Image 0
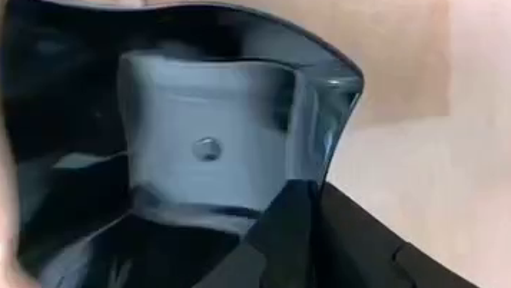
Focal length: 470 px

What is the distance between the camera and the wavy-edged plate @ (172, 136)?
13.9 centimeters

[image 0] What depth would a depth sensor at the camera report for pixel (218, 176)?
14.1 centimeters

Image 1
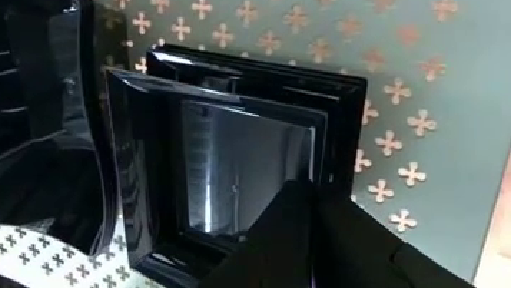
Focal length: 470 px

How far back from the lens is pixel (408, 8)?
11.6 centimeters

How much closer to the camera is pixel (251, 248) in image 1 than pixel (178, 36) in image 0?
5.5 centimeters

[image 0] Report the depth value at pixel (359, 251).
7.2 centimeters

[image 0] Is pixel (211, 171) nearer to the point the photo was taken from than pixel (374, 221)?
No

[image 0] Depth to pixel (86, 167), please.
14.5 centimeters

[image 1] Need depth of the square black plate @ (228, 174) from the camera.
13.8 centimeters

